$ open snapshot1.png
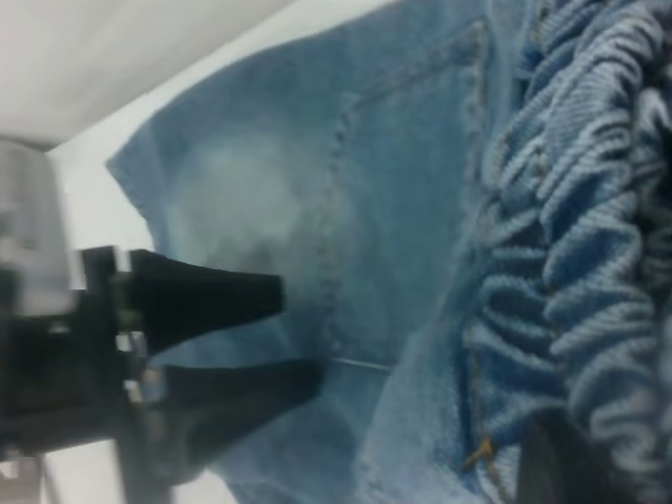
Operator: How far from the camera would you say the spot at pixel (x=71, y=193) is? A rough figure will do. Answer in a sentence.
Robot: Relative to the camera, the spot at pixel (x=71, y=193) sits at a depth of 816 mm.
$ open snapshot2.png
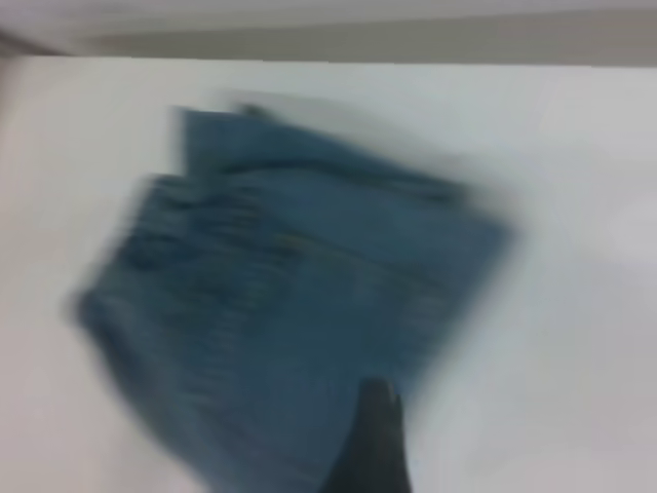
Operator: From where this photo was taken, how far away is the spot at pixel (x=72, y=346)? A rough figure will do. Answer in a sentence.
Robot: The estimated depth of the spot at pixel (x=72, y=346) from the camera is 566 mm.
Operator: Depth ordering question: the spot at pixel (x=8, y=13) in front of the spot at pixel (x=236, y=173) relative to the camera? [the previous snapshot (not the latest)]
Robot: No
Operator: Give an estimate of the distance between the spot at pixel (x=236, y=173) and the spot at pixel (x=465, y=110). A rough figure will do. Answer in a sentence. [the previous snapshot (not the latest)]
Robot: The direct distance between the spot at pixel (x=236, y=173) and the spot at pixel (x=465, y=110) works out to 151 mm.
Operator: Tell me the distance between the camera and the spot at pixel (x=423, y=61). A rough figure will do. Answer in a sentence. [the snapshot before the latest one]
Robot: In camera coordinates, the spot at pixel (x=423, y=61) has a depth of 303 mm.
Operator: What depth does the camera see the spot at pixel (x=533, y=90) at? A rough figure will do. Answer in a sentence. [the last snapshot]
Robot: In camera coordinates, the spot at pixel (x=533, y=90) has a depth of 360 mm.
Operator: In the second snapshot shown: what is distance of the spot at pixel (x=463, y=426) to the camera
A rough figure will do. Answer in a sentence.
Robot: The distance from the camera to the spot at pixel (x=463, y=426) comes out to 359 mm.
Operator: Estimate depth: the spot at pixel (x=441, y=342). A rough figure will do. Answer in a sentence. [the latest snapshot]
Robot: The distance between the lens and the spot at pixel (x=441, y=342) is 370 mm.
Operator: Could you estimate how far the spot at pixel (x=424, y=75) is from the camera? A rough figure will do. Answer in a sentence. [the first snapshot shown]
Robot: The depth of the spot at pixel (x=424, y=75) is 302 mm.
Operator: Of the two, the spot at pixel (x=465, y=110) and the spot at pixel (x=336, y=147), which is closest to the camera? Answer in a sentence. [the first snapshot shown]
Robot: In the comparison between the spot at pixel (x=465, y=110) and the spot at pixel (x=336, y=147), the closer to the camera is the spot at pixel (x=465, y=110).
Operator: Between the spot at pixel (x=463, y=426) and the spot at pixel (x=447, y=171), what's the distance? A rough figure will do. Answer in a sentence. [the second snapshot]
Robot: The estimated distance from the spot at pixel (x=447, y=171) to the spot at pixel (x=463, y=426) is 153 mm.
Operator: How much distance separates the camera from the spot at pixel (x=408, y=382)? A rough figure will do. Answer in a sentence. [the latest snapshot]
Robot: The estimated depth of the spot at pixel (x=408, y=382) from the camera is 373 mm.
